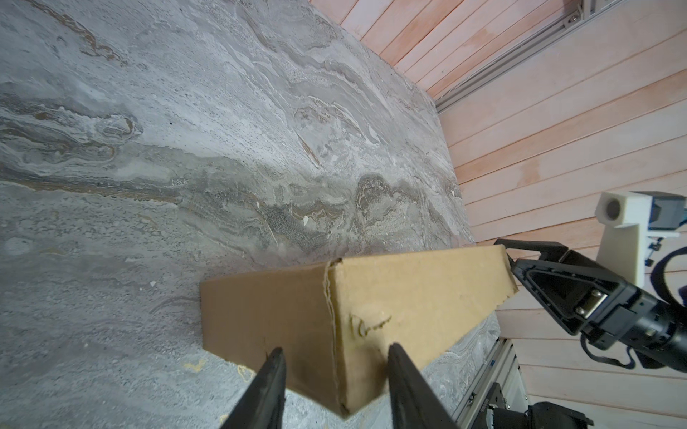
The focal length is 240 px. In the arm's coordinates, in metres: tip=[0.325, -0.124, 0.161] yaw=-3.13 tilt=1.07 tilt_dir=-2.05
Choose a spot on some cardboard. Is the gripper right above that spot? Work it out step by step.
Cardboard: pixel (332, 310)
Going straight down, the gripper lands at: (334, 360)
Gap right in the image ≈ -0.005 m
Gap up in the image ≈ 0.017 m
Image right, in the arm's axes = (cos(yaw), sin(yaw)) = (cos(-3.13), sin(-3.13)) = (-1.000, -0.012)
Image up, in the arm's axes = (-sin(yaw), cos(yaw)) = (0.012, -1.000)
Move = gap right * image right + gap up * image up = -0.005 * (-1.000, -0.012) + 0.017 * (0.012, -1.000) = (0.005, -0.017) m
Goal = tip + move = (0.325, -0.124) + (0.005, -0.017) = (0.330, -0.141) m
Length of the move = sqrt(0.005^2 + (-0.017)^2) = 0.018 m
Lined up (within 0.02 m)? 0.018 < 0.02, so yes
